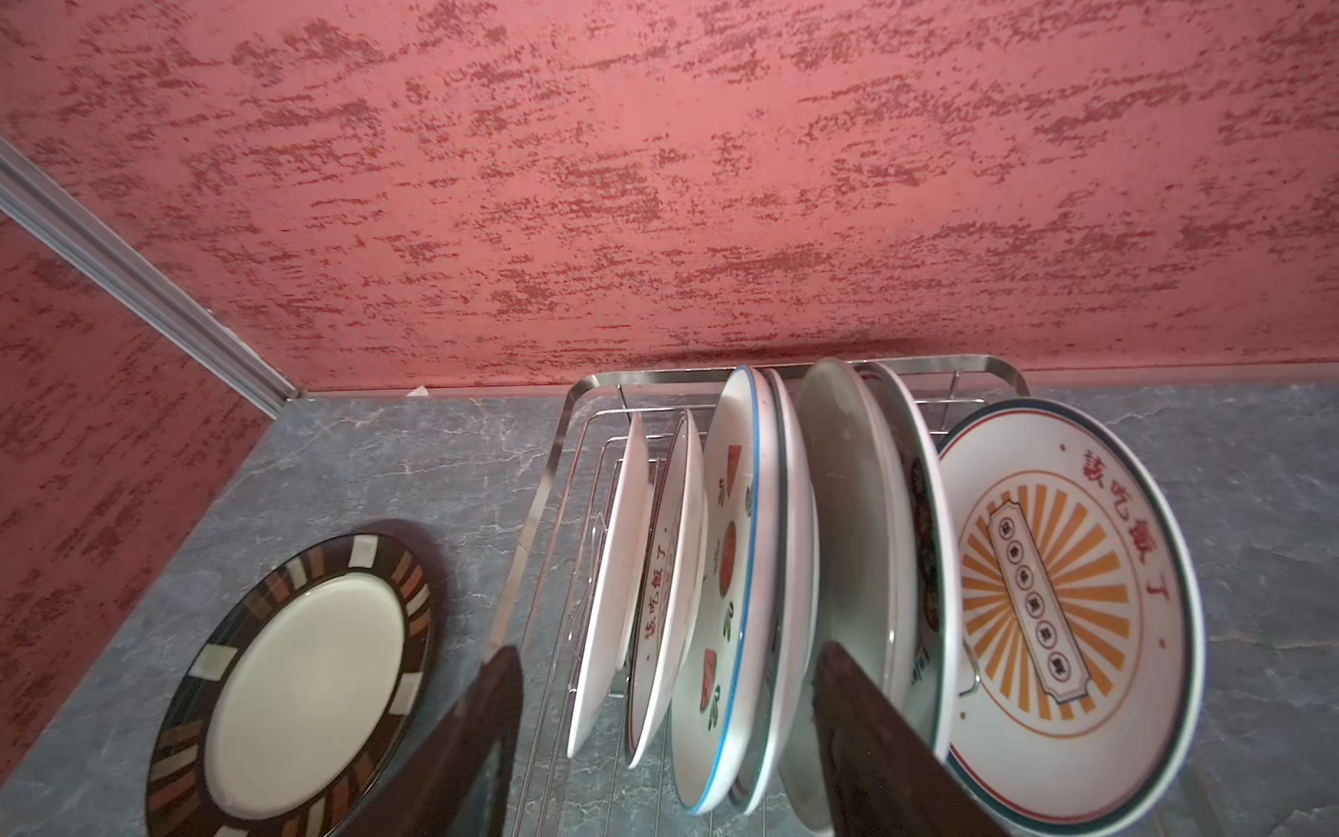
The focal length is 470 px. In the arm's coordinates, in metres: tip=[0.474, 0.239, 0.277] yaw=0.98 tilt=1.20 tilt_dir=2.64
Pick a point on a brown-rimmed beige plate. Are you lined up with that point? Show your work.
Brown-rimmed beige plate: pixel (306, 682)
Where the gripper would land if lowered straight down: (725, 751)
Gap right in the image: about -0.344 m
Gap up in the image: about 0.067 m
Image right, in the arm's axes = (cos(yaw), sin(yaw)) = (cos(0.98), sin(0.98)) = (0.557, 0.830)
Image up, in the arm's axes = (-sin(yaw), cos(yaw)) = (-0.830, 0.557)
Move = gap right * image right + gap up * image up = -0.344 * (0.557, 0.830) + 0.067 * (-0.830, 0.557) = (-0.247, -0.248) m
New position = tip + move = (0.474, 0.239) + (-0.247, -0.248) = (0.227, -0.009) m
Length of the move = sqrt((-0.247)^2 + (-0.248)^2) = 0.350 m
Lined up (within 0.02 m)? 0.350 >= 0.02, so no
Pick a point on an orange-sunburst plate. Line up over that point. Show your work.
Orange-sunburst plate: pixel (1050, 615)
Where the gripper would land if lowered straight down: (725, 751)
Gap right in the image: about 0.145 m
Gap up in the image: about 0.053 m
Image right, in the arm's axes = (cos(yaw), sin(yaw)) = (cos(0.98), sin(0.98)) = (0.557, 0.830)
Image up, in the arm's axes = (-sin(yaw), cos(yaw)) = (-0.830, 0.557)
Move = gap right * image right + gap up * image up = 0.145 * (0.557, 0.830) + 0.053 * (-0.830, 0.557) = (0.037, 0.150) m
New position = tip + move = (0.474, 0.239) + (0.037, 0.150) = (0.511, 0.389) m
Length of the move = sqrt(0.037^2 + 0.150^2) = 0.154 m
Lined up to begin with (within 0.02 m)? 0.154 >= 0.02, so no
